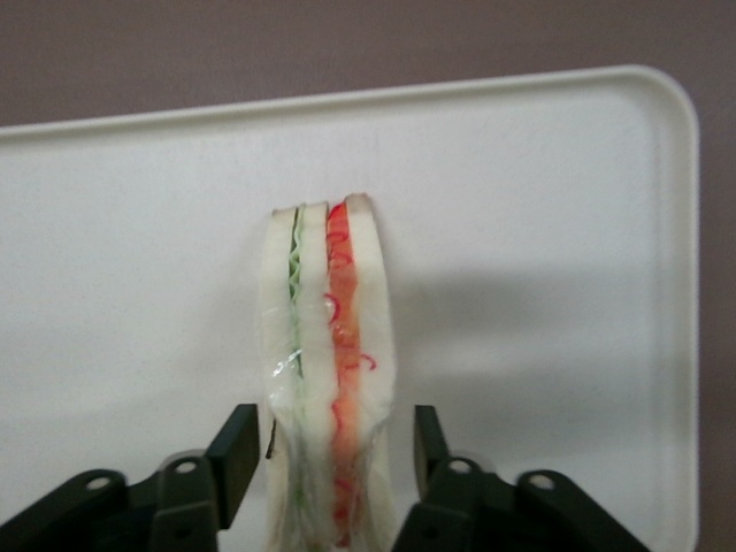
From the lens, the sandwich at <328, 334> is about 6.2 in away.
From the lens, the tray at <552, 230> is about 8.6 in away.
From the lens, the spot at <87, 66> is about 8.0 in away.
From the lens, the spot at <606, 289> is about 8.8 in away.
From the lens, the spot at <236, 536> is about 9.2 in away.
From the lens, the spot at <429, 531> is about 3.3 in away.
